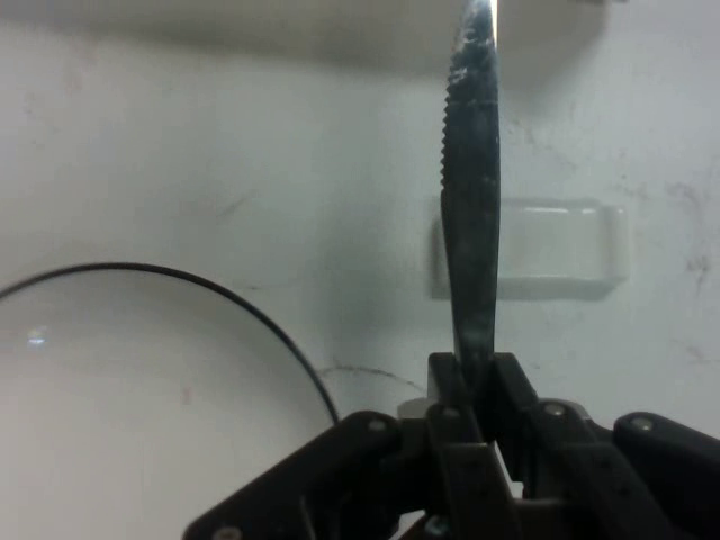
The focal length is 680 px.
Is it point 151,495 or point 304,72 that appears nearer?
point 151,495

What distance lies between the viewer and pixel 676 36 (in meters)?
0.309

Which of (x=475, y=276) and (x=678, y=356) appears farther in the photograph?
(x=678, y=356)

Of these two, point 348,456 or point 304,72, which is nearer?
point 348,456

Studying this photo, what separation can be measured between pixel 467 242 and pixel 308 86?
16.3 cm

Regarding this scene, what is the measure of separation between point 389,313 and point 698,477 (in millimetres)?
168

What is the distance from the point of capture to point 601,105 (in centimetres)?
30.2

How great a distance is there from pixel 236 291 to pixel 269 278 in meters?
0.015

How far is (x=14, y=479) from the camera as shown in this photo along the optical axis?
10.50 inches

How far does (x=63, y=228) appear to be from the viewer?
0.952ft

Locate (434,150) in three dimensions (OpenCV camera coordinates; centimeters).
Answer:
(3.2, -5.2, 29.8)

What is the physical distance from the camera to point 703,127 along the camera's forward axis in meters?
0.300

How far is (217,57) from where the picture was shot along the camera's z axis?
1.010 ft

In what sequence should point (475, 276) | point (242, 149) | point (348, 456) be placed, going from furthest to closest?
point (242, 149) > point (475, 276) > point (348, 456)

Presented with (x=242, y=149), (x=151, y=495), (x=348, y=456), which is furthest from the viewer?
(x=242, y=149)

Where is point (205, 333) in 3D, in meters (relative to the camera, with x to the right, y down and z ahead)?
(-0.064, 0.027, 0.280)

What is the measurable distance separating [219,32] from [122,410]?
171 millimetres

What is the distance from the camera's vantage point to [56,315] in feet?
0.914

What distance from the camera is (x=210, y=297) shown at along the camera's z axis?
283 mm

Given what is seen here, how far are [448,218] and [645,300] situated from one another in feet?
0.492

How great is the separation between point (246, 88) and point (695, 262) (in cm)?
20.7

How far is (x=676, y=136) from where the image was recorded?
0.299m

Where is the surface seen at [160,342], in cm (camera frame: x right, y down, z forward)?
(-8.2, 3.0, 28.0)
